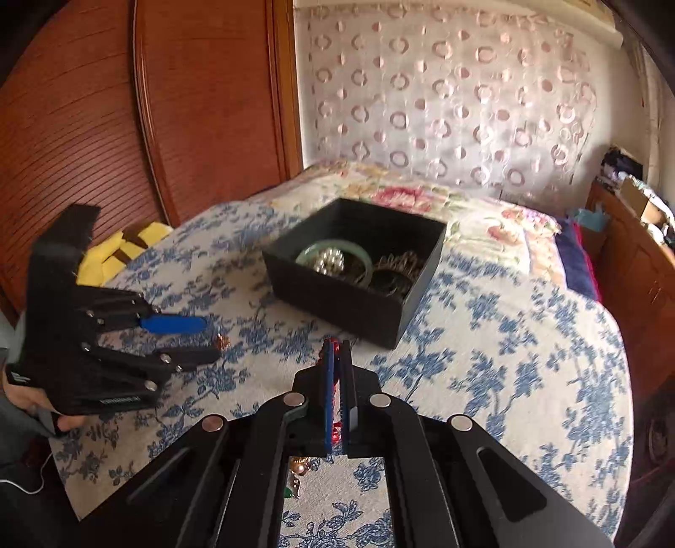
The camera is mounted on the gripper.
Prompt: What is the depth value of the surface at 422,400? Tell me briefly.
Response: Somewhere near 0.17 metres.

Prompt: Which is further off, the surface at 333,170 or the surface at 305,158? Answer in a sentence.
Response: The surface at 305,158 is farther.

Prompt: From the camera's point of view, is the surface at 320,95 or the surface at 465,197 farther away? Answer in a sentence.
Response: The surface at 320,95 sits farther back.

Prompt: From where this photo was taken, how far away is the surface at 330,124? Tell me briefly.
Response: 1.92 metres, roughly.

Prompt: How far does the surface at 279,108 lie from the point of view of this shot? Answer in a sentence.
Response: It's 1.08 metres away.

